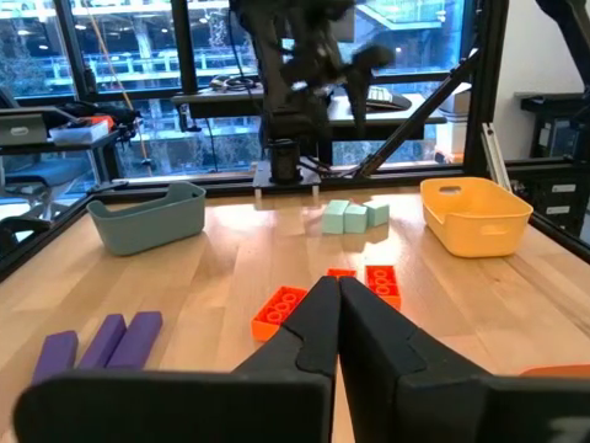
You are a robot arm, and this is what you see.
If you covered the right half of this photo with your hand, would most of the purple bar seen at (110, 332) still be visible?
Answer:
Yes
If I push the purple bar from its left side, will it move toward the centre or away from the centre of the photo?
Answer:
Toward the centre
